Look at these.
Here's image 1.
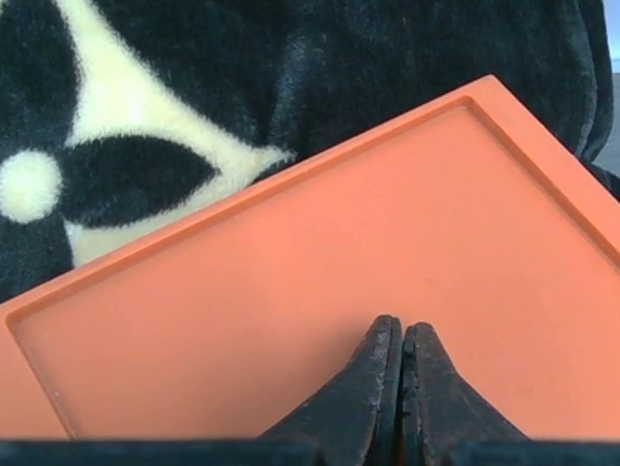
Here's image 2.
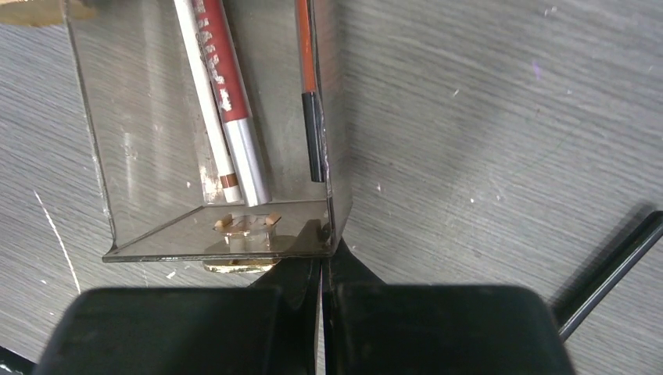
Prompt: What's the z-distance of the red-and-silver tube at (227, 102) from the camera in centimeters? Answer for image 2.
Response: Looks like 15.6 centimeters.

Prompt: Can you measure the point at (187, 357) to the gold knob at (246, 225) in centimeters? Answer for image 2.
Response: Looks like 11.7 centimeters.

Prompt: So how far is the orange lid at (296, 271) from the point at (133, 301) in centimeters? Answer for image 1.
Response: It's about 3.8 centimeters.

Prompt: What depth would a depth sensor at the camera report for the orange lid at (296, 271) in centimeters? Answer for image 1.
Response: The orange lid at (296, 271) sits about 15.8 centimeters away.

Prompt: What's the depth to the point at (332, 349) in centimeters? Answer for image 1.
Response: The camera is 14.9 centimeters from the point at (332, 349).

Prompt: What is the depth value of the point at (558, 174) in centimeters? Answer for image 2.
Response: I'd estimate 15.3 centimeters.

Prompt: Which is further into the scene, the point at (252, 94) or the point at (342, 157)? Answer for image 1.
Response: It would be the point at (252, 94).

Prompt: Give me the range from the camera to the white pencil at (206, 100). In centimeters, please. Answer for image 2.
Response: Approximately 16.0 centimeters.

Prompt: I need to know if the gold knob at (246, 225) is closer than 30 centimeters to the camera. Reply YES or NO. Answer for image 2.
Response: YES

